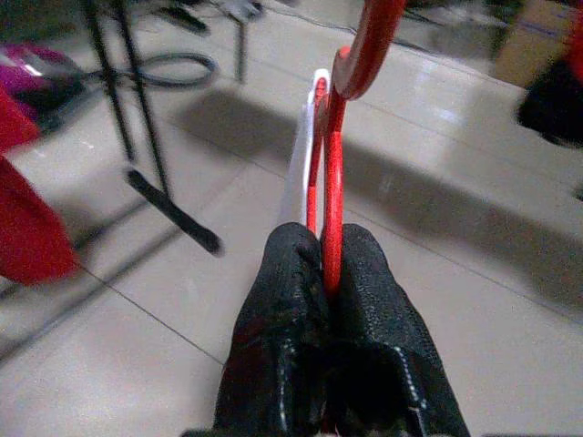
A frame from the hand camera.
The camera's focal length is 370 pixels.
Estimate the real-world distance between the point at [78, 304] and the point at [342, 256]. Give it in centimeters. 93.2 cm or so.
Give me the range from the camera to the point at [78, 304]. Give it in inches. 32.9 in from the camera.
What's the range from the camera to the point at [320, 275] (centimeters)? Around 7.1 cm.
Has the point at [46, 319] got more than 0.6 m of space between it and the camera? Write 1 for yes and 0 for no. 1
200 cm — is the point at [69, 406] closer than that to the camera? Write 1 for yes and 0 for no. 1
